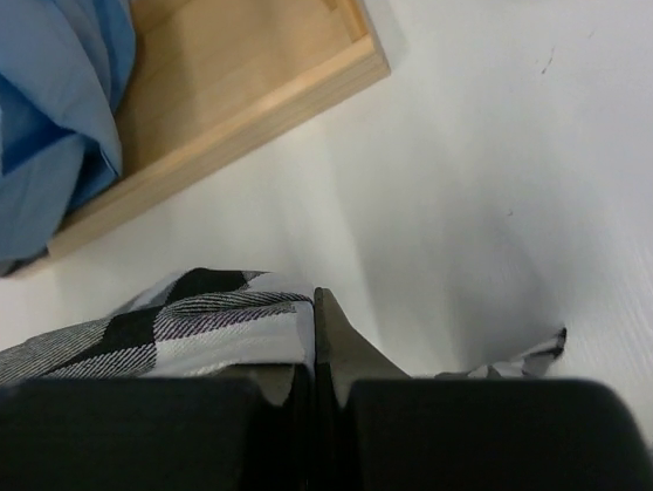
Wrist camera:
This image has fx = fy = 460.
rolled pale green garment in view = no
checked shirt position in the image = 174,324
